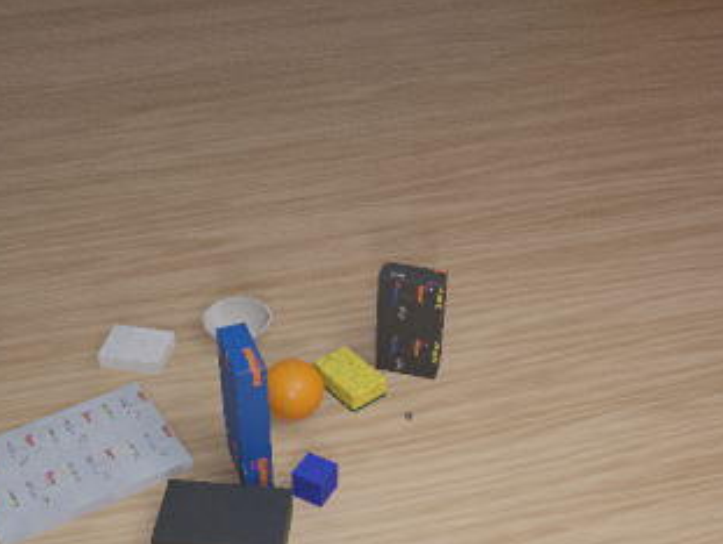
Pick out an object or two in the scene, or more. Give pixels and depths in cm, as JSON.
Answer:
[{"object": "sponge", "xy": [349, 380], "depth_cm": 136.5}, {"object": "block", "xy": [315, 480], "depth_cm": 120.7}, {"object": "box", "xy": [245, 405], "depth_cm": 115.6}]

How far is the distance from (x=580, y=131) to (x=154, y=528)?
1192mm

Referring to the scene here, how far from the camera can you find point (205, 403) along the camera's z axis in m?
1.37

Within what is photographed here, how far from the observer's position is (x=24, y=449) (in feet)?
4.17

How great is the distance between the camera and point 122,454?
4.157 ft

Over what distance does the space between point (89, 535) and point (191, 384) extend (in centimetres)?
28.1

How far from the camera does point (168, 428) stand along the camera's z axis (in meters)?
1.30

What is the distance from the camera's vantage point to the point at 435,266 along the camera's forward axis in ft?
5.35

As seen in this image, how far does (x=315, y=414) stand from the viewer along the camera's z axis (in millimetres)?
1356

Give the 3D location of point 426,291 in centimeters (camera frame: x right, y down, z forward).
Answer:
(8.3, 2.6, 133.3)

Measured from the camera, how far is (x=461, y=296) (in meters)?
1.57

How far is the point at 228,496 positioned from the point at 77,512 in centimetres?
18.5

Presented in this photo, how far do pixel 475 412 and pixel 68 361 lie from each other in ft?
1.87

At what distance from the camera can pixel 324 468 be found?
1.22 m

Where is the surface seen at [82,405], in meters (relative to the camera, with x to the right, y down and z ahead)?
(-0.366, 0.176, 1.338)
